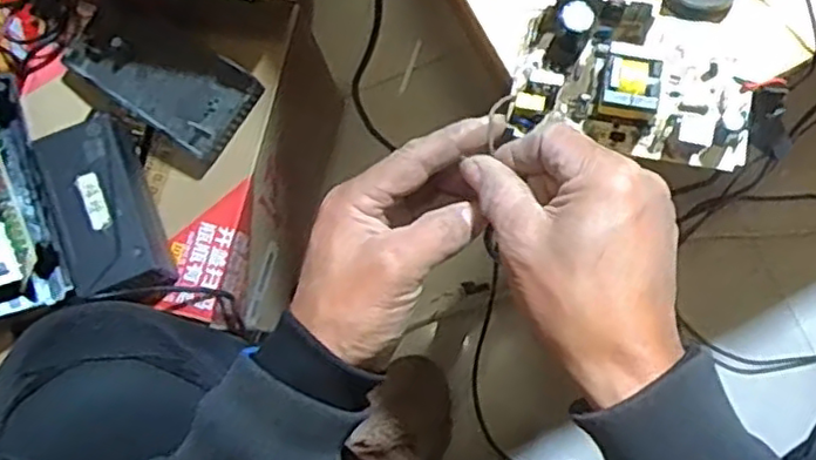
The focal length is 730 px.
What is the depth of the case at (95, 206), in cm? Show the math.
Opposite edges: (93, 114), (143, 287)
Physical size ≈ 15.3 cm
Apparent size = √((143 − 93)² + (287 − 114)²) = 180 px
Distance from the camera = focal length × physical size ÷ apparent size = 730 × 15.3 ÷ 180 = 62.0 cm
